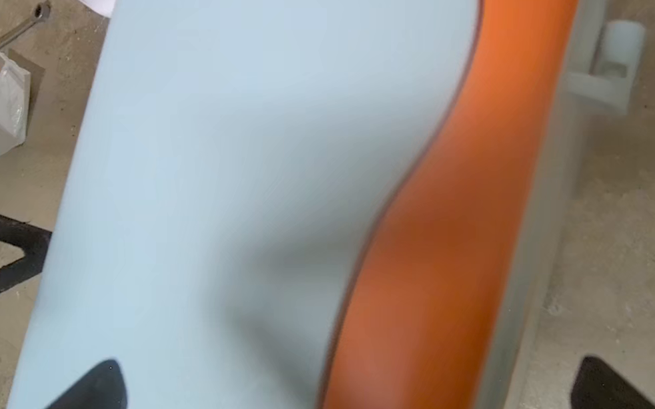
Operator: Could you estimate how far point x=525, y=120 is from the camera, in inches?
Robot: 3.6 in
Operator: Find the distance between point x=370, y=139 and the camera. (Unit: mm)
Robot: 105 mm
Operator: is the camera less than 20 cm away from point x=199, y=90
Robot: Yes
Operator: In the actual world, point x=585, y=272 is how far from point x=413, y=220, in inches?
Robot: 6.1 in
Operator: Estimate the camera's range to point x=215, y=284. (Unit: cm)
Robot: 13.0 cm
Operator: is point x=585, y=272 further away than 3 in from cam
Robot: Yes
